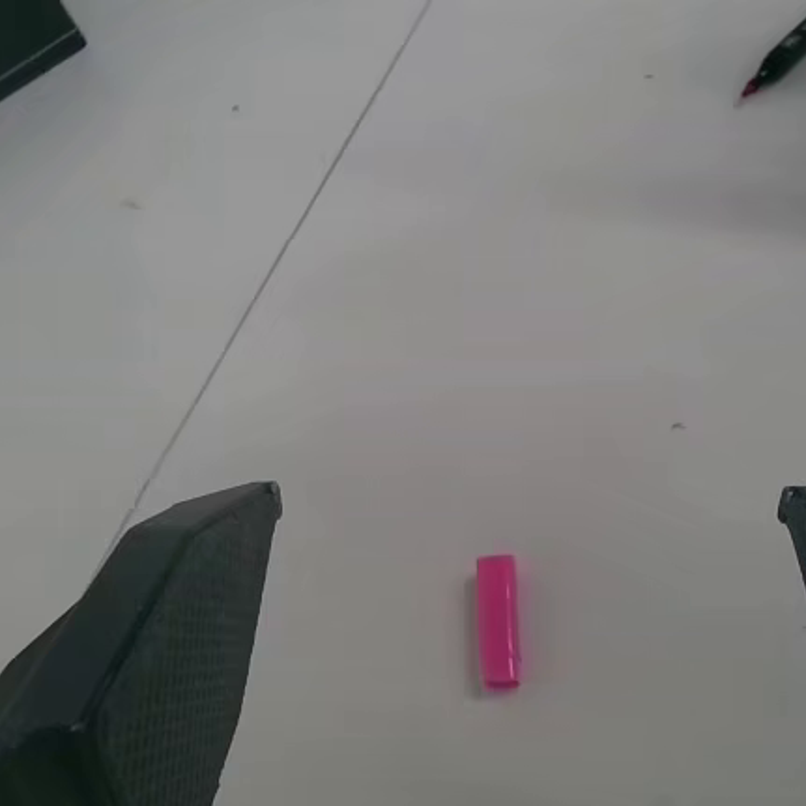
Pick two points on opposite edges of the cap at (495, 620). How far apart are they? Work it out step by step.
Real size ≈ 3.3 cm
Edge pixels: (493, 556), (499, 690)
Size in pixels = √((499 - 493)² + (690 - 556)²) = 134 px
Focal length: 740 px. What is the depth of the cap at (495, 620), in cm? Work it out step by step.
Distance = focal length · real size / size in pixels = 740 · 3.3 / 134 = 18.2 cm
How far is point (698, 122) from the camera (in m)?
0.27
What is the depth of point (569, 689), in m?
0.17
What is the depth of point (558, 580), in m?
0.19
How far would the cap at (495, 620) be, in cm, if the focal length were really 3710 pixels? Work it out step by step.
Distance = focal length · real size / size in pixels = 3710 · 3.3 / 134 = 91.4 cm
